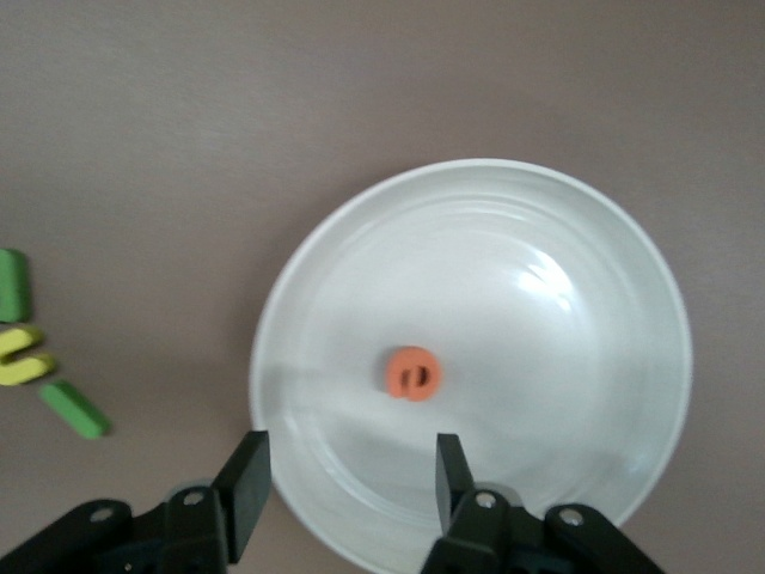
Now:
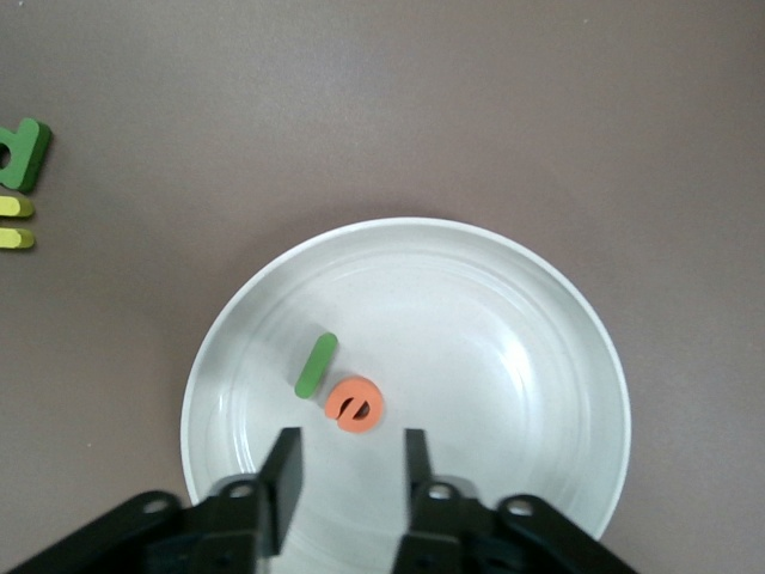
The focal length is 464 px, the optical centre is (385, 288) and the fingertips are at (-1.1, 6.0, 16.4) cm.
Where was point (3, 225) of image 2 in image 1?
[20, 358]
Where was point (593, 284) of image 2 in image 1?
[582, 166]
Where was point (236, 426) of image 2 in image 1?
[313, 442]
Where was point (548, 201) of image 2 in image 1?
[506, 108]
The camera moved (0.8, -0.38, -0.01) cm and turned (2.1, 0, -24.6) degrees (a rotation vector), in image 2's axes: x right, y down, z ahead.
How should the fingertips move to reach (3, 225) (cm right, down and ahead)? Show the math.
In image 1: (20, 358)
Lens distortion: small
Without the rotation = (20, 358) rotated by (-2.1, 0, 24.6) degrees = (20, 216)
Disparity in x = 20 - 3 = 17 px
Pixels from centre = 20 - 385 = -365 px
Depth = (focal length * move right - pixels from centre * move ahead) / disparity = (464 * 0.8 - (-365) * (-0.01)) / 17 = (371.2 - 3.65) / 17 = 367.55 / 17 = 21.6 cm
Right of the camera ~ -18.0 cm
Down from the camera ~ -3.0 cm
Offset = (right, down, depth) - fingertips = (-18.0, -3.0, 21.6) - (-1.1, 6.0, 16.4) = (-16.9, -9.0, 5.2) cm
Between the fingers? no
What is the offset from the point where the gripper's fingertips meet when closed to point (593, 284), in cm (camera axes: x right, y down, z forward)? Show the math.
In image 1: (582, 166)
Lens distortion: small
Without the rotation = (582, 166) rotated by (-2.1, 0, 24.6) degrees = (610, 276)
Disparity in x = 610 - 593 = 17 px
Pixels from centre = 610 - 385 = 225 px
Depth = (focal length * move right - pixels from centre * move ahead) / disparity = (464 * 0.8 - 225 * (-0.01)) / 17 = (371.2 - (-2.25)) / 17 = 373.45 / 17 = 22.0 cm
Right of the camera = (x - centre x) * depth / focal length = (593 - 385) * 22.0 / 464 = 9.9 cm
Down from the camera = (y - centre y) * depth / focal length = (284 - 288) * 22.0 / 464 = -0.2 cm
Offset = (right, down, depth) - fingertips = (9.9, -0.2, 22.0) - (-1.1, 6.0, 16.4) = (11.0, -6.2, 5.6) cm
Between the fingers? no
